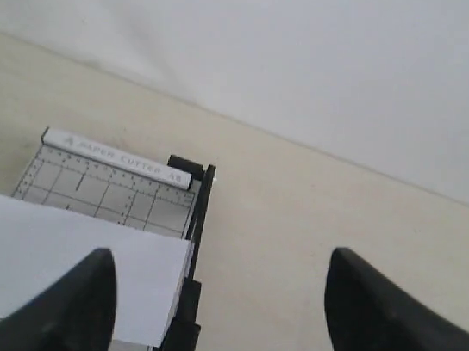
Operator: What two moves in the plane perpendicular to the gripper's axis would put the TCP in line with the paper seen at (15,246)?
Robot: Left by 7.4 in and down by 5.3 in.
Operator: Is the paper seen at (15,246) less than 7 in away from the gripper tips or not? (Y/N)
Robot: N.
